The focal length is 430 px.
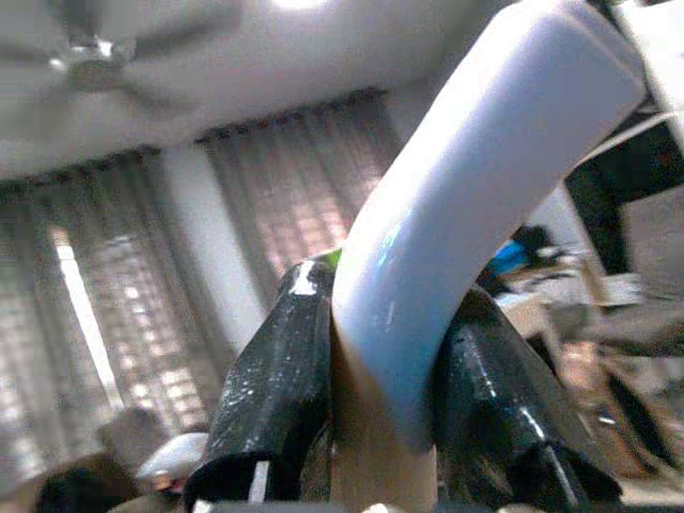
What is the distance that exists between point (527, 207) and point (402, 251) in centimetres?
2.1

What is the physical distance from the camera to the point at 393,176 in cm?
7.1

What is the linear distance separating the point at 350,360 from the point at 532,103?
48mm

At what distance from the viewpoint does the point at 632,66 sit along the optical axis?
6.5 centimetres

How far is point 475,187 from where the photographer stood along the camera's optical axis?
6.5 centimetres

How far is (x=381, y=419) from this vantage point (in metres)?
0.070

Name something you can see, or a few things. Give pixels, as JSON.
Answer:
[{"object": "curtains", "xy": [129, 300]}]

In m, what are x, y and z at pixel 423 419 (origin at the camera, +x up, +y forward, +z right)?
(-0.028, 0.071, 0.014)

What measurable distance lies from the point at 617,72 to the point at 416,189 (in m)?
0.034

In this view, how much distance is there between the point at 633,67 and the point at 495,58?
21mm

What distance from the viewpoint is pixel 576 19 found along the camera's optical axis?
6.2 centimetres

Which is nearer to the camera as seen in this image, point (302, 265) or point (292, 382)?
point (292, 382)

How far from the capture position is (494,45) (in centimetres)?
6.6

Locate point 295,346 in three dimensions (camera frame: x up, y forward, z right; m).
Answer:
(-0.014, 0.062, -0.007)

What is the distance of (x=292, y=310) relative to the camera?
0.226ft

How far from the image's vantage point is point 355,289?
0.069 m
